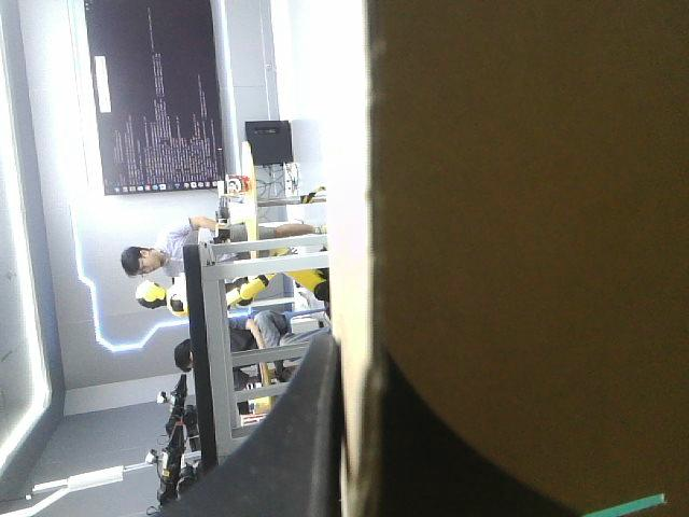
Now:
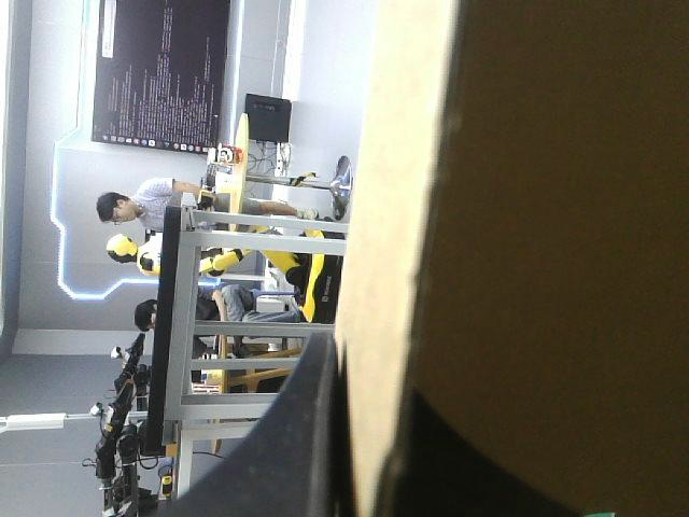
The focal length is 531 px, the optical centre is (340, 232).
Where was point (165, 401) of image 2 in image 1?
[215, 437]
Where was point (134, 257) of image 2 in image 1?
[163, 301]
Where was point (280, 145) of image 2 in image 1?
[286, 166]
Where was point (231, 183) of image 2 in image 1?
[245, 212]
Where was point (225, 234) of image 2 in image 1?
[247, 262]
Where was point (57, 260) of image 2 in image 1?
[91, 316]
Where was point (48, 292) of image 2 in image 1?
[89, 349]
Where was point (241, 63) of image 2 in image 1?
[235, 93]
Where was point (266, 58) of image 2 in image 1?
[258, 84]
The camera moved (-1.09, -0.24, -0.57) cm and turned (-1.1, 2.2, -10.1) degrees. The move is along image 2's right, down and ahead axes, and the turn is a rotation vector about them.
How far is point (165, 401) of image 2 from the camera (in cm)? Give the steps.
Same point in image 1: (215, 437)
Lens distortion: small
With the camera's turn undone = (215, 437) rotated by (1.1, -2.2, 10.1) degrees = (161, 401)
Shift in x = 161 − 165 = -4 px, too small to triangulate
Depth by eye ≈ 176.0 cm
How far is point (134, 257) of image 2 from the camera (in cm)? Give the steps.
Same point in image 1: (163, 301)
Lens distortion: small
With the camera's turn undone = (163, 301) rotated by (1.1, -2.2, 10.1) degrees = (132, 257)
Shift in x = 132 − 134 = -2 px, too small to triangulate
Depth by eye ≈ 357.4 cm
